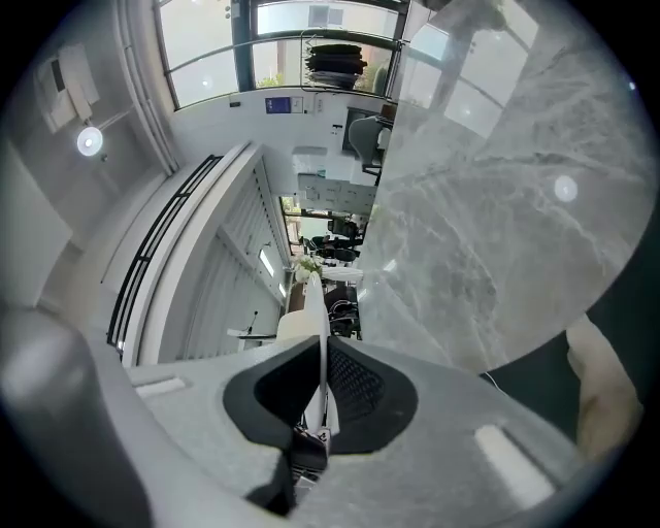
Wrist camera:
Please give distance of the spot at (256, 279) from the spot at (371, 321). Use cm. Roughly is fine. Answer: roughly 381 centimeters
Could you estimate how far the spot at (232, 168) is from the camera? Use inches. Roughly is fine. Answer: roughly 84 inches
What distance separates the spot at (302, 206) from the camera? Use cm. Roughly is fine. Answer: roughly 355 centimeters
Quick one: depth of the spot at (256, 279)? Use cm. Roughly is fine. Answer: roughly 382 centimeters
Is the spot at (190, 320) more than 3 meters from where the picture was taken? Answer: nope
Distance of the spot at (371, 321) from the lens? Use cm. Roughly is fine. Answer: roughly 60 centimeters
